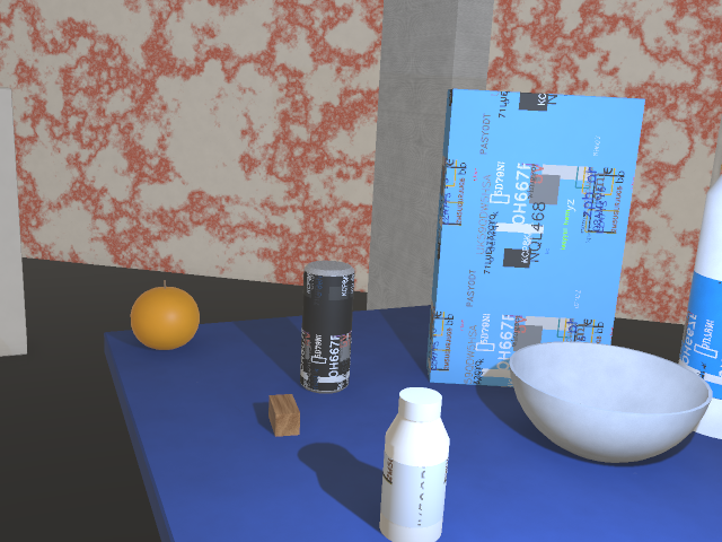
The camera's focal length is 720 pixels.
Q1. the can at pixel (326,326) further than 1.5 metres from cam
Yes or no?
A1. No.

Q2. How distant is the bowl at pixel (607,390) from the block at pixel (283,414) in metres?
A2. 0.33

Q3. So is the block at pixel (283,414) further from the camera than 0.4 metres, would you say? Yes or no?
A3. Yes.

